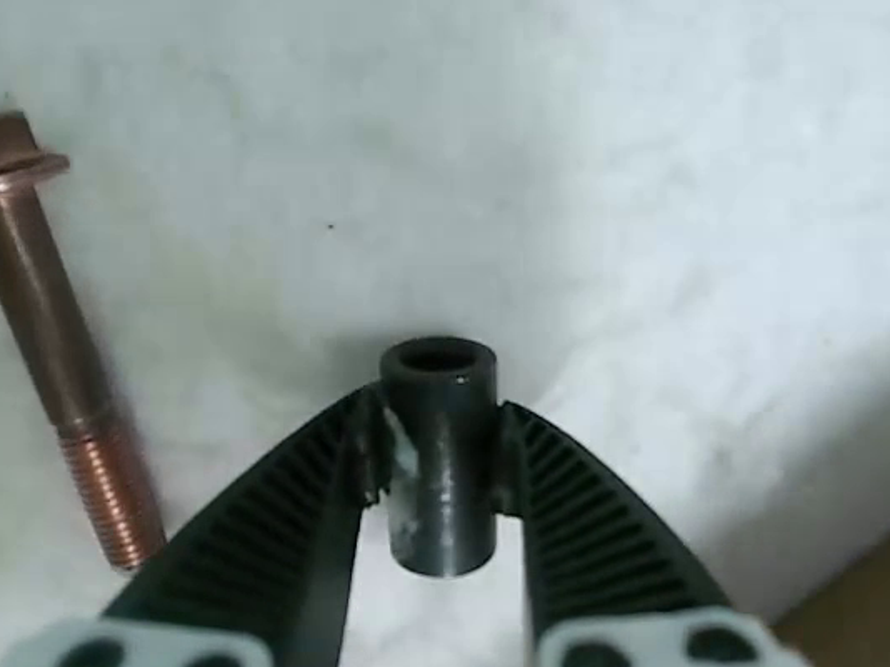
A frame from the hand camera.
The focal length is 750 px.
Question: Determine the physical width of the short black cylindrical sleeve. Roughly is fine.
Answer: 0.02m.

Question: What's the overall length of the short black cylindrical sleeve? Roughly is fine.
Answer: 0.04m.

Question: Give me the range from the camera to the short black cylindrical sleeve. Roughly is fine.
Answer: 0.12m.

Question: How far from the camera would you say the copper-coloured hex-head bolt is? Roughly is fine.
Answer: 0.12m.

